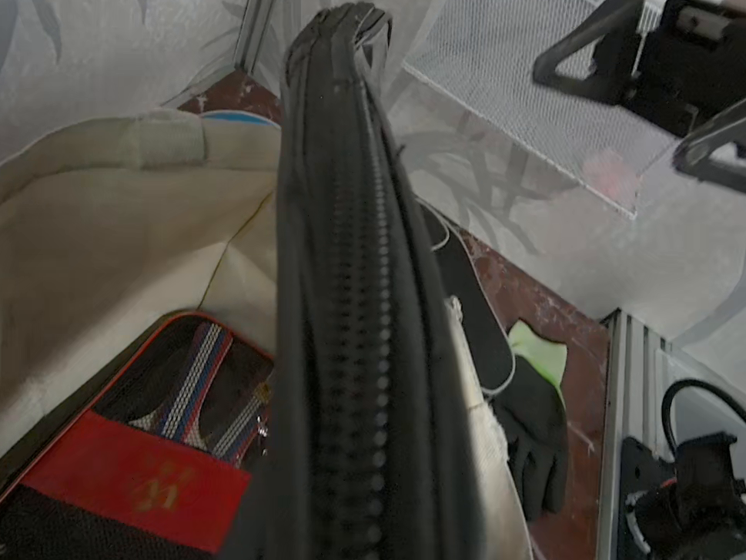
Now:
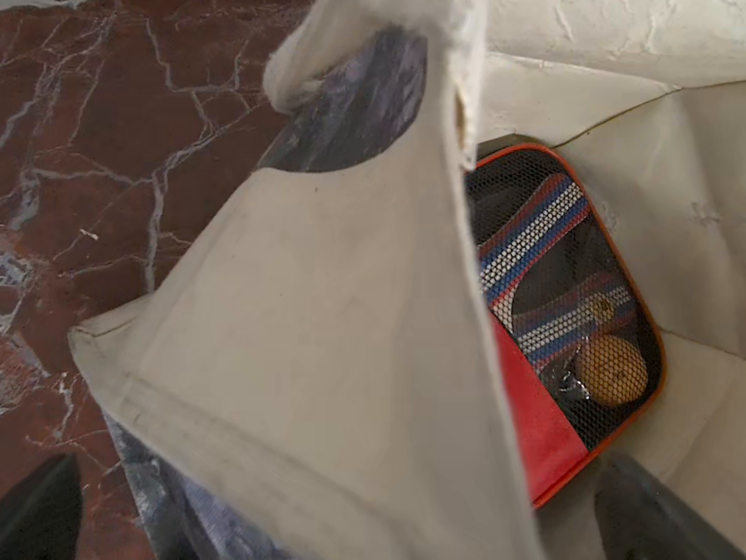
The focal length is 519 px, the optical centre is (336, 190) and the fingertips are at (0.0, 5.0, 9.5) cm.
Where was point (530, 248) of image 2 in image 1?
[196, 385]
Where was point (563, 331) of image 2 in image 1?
[244, 423]
